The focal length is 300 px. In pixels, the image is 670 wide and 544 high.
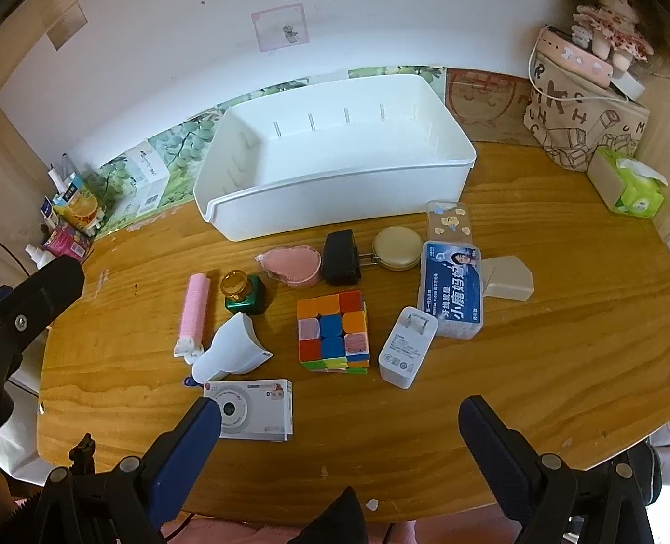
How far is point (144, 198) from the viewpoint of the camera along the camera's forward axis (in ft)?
1.599

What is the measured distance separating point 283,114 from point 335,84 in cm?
9.8

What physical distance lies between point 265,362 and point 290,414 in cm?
6.1

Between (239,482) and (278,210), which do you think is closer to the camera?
(239,482)

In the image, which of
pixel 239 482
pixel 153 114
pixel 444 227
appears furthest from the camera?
pixel 153 114

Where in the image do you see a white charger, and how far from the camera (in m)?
(405,348), 0.210 m

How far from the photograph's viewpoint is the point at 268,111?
0.431 metres

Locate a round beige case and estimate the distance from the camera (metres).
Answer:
(398, 247), 0.305 metres

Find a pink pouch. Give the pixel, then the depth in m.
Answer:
[295, 263], 0.314 m

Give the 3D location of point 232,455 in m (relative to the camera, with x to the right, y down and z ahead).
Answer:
(-0.101, 0.172, 0.235)

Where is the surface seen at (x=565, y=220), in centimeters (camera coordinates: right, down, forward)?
(30.8, -8.3, 31.1)

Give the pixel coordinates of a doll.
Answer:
[611,22]

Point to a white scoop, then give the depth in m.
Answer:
(231, 349), 0.269 m

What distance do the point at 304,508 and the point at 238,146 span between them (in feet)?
1.624

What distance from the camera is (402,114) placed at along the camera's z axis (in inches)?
17.54

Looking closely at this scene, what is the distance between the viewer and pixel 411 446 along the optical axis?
0.217m

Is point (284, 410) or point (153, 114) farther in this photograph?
point (153, 114)

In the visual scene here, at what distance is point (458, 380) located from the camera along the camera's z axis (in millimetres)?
240

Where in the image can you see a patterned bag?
(577, 119)

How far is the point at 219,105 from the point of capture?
411mm

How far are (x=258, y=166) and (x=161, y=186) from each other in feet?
0.715

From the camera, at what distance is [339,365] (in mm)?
236

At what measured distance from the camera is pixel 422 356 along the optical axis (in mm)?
206
